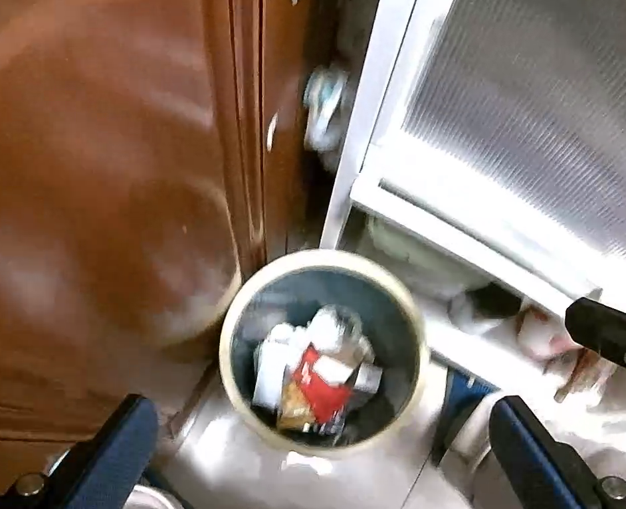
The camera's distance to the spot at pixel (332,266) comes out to 19.5 in.
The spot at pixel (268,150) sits 13.0 in from the camera.
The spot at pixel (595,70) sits 7.1 in from the camera.
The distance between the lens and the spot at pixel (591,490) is 2.3 in.
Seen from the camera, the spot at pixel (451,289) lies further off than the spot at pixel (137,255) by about 11.6 in.
